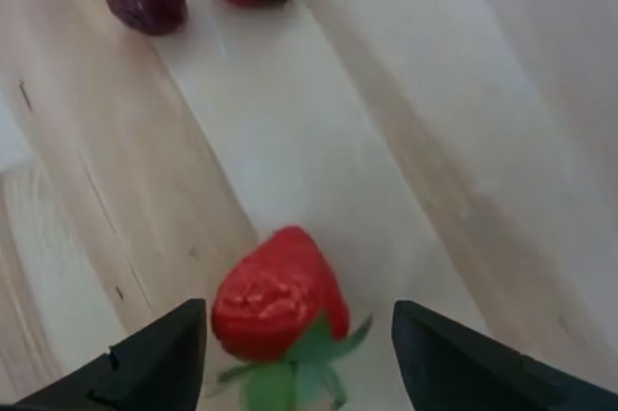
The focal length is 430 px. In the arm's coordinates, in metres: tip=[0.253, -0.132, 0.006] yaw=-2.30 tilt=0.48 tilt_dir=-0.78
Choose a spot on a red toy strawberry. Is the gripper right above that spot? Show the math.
Red toy strawberry: pixel (280, 316)
Where the gripper would land: (302, 317)
Error right in the picture ~ -0.006 m
Error up in the picture ~ 0.001 m
Picture right, in the arm's axes = (cos(yaw), sin(yaw)) = (cos(-2.30), sin(-2.30)) = (-0.666, -0.746)
Picture up, in the arm's axes = (-sin(yaw), cos(yaw)) = (0.746, -0.666)
Move = error right * picture right + error up * picture up = -0.006 * (-0.666, -0.746) + 0.001 * (0.746, -0.666) = (0.005, 0.004) m
Goal = tip + move = (0.253, -0.132) + (0.005, 0.004) = (0.258, -0.128) m
Distance to move = sqrt(0.005**2 + 0.004**2) = 0.006 m
Lined up (within 0.02 m)? 0.006 < 0.02, so yes
